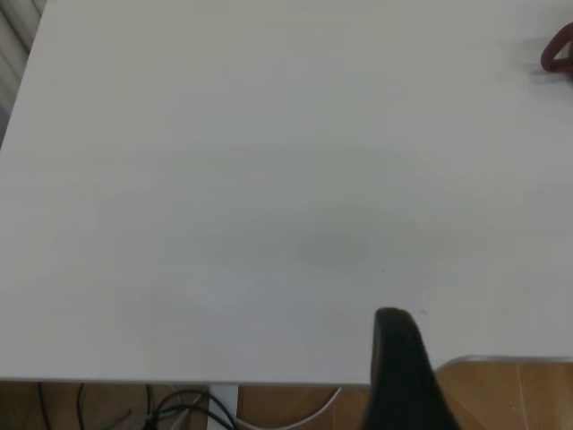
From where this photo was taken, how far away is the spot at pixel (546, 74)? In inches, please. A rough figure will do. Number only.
22
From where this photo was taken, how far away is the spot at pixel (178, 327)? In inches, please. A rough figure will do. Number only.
18
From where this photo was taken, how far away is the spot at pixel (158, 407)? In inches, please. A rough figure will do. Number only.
45
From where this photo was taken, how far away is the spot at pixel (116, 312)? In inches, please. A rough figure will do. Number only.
19
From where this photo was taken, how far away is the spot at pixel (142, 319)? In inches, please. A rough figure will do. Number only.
18
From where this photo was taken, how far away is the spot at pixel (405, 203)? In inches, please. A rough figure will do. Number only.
20
